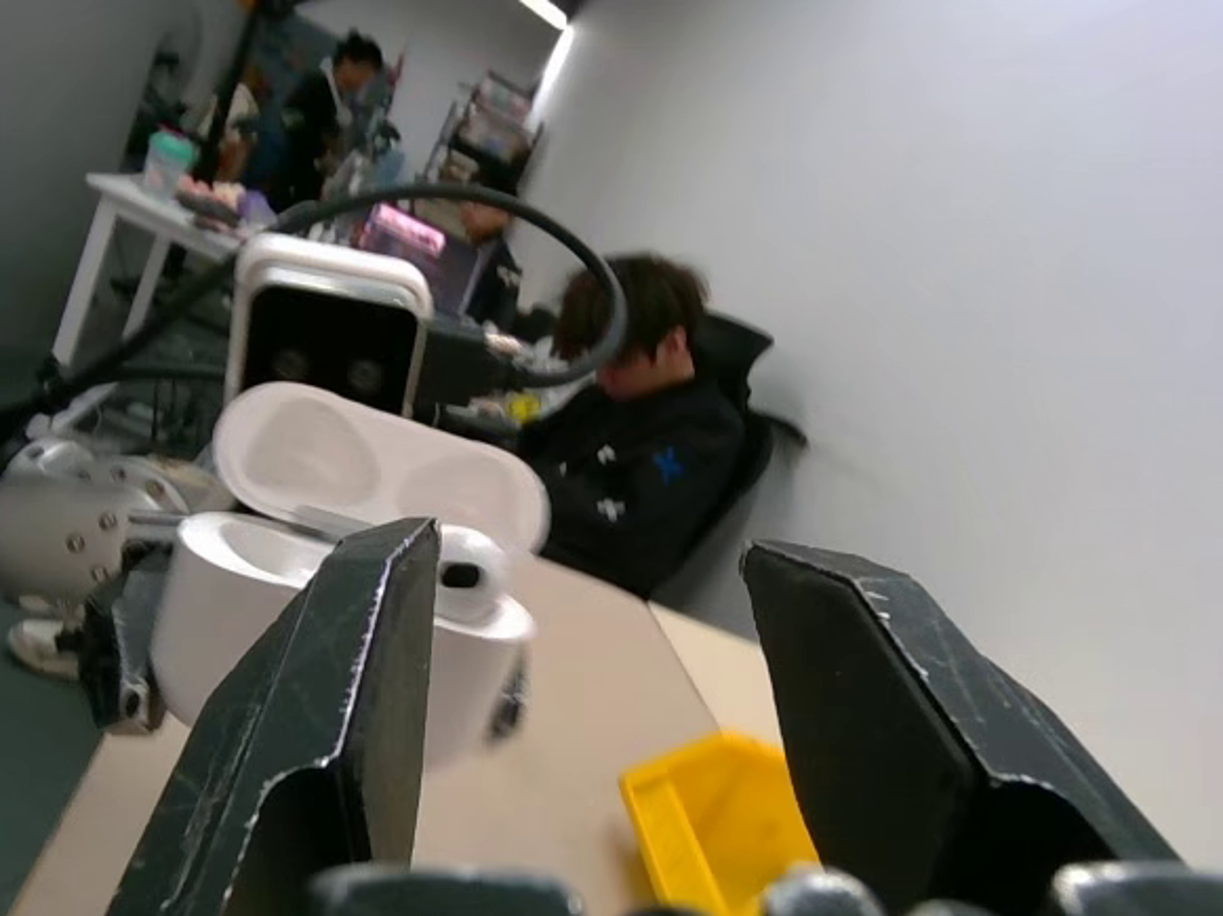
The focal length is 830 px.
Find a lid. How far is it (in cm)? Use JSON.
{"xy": [312, 460], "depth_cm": 17.9}
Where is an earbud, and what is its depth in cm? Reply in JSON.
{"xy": [472, 567], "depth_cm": 14.9}
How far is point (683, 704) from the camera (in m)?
0.636
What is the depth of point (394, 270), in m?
0.206
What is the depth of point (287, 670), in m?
0.067
